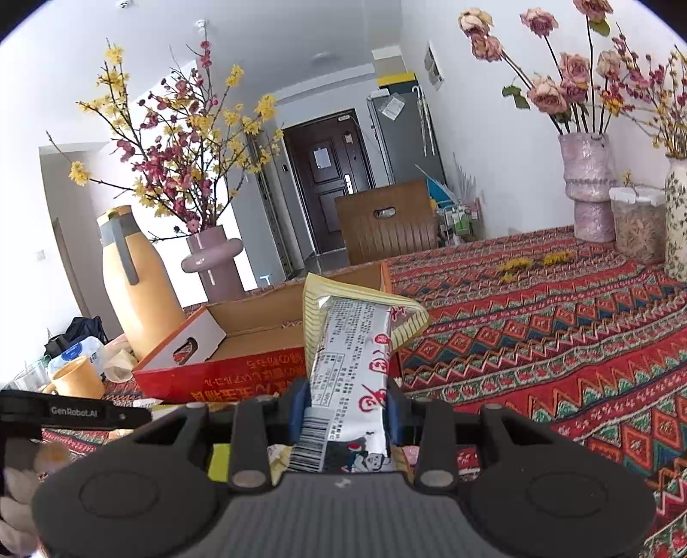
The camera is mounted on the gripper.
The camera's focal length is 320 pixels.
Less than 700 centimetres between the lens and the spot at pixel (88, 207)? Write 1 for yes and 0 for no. 1
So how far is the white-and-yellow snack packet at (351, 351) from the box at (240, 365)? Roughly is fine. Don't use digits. twenty-one centimetres
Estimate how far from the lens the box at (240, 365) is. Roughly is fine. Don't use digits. thirty centimetres
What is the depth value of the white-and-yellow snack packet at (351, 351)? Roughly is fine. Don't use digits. thirteen centimetres
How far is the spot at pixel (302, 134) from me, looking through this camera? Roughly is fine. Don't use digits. four hundred eighteen centimetres
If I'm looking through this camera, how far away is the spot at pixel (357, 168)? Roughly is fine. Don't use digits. four hundred forty-six centimetres
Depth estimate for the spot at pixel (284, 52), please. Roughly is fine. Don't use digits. two hundred sixty centimetres
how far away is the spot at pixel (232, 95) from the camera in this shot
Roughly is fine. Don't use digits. two hundred eighty-seven centimetres
